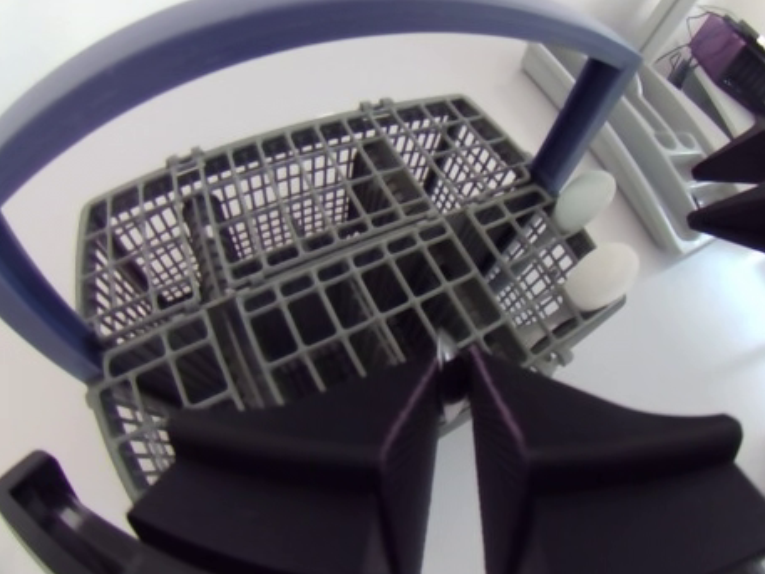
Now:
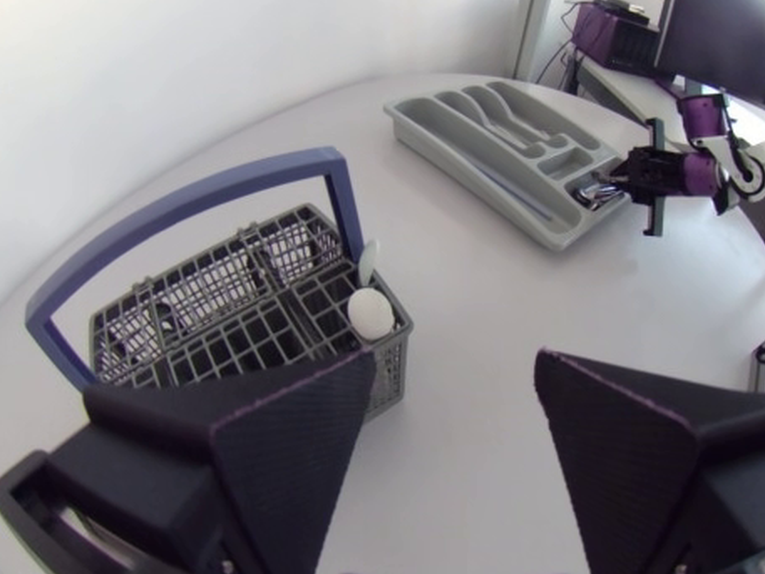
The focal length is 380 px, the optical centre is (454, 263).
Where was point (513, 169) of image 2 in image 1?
[643, 152]
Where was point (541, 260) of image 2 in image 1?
[653, 260]
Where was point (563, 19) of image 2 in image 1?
[688, 21]
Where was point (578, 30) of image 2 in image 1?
[699, 38]
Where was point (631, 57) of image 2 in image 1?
[742, 85]
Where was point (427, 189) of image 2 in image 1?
hidden
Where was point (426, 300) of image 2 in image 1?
hidden
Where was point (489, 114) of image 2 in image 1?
hidden
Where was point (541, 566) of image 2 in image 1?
out of view
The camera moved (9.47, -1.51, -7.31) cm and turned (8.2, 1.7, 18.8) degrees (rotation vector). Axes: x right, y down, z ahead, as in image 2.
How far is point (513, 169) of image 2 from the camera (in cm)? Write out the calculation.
In image 1: (643, 152)
Lens distortion: too large to triangulate
Estimated depth ≈ 52.8 cm
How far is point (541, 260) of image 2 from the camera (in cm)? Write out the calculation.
In image 1: (653, 260)
Lens distortion: too large to triangulate
Estimated depth ≈ 45.1 cm
